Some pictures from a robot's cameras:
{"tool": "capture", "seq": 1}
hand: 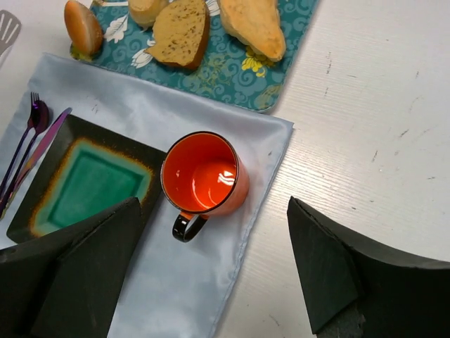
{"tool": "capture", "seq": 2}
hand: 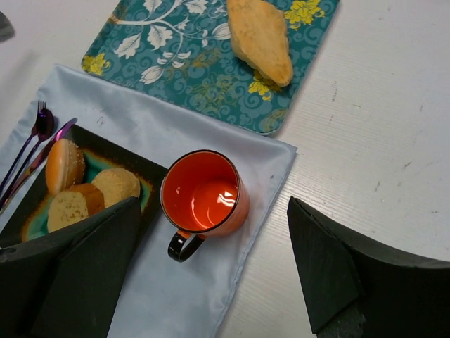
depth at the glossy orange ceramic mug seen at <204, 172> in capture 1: 367 mm
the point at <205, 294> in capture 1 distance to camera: 338 mm
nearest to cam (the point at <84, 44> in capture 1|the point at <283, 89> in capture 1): The point at <283, 89> in capture 1
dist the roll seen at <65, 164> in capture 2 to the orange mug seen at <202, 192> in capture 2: 194 mm
